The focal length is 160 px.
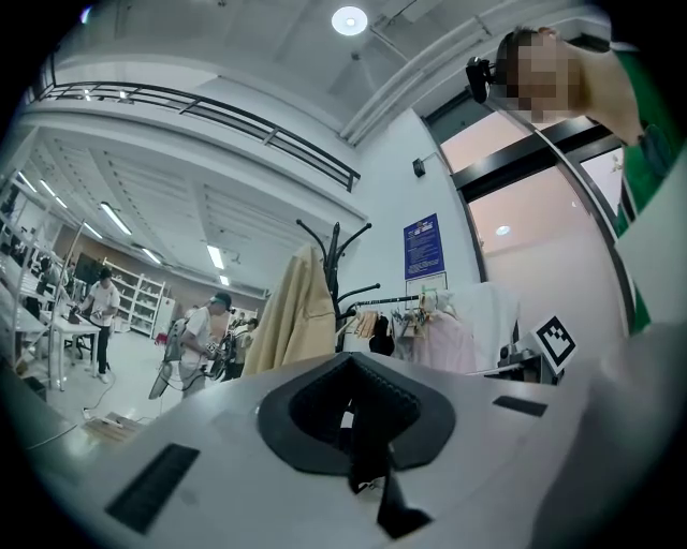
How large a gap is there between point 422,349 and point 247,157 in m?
2.017

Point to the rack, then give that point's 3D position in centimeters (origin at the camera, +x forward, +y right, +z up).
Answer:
(335,264), at (60.2, -3.9, 3.4)

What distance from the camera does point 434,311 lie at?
0.718 meters

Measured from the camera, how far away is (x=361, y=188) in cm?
221.3

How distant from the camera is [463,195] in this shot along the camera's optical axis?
3.703ft

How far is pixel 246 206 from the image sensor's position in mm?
1829

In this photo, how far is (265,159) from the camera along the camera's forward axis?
1.219 m

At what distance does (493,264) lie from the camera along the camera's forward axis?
896 millimetres

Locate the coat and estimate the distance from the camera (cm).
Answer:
(287, 321), 31.5 cm

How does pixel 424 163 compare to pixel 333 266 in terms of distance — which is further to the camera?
pixel 424 163

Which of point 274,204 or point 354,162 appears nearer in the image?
point 274,204

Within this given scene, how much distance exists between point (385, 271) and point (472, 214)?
89.0 centimetres

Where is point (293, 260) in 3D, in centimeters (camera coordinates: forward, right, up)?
(36.9, -12.3, 3.2)

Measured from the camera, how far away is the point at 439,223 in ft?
3.274

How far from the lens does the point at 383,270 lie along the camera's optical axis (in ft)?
4.350

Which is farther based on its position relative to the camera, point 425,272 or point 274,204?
point 274,204

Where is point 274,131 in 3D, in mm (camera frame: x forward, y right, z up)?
(1627, -944, 1884)

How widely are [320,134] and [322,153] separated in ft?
2.543

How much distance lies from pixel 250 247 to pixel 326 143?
234.7cm
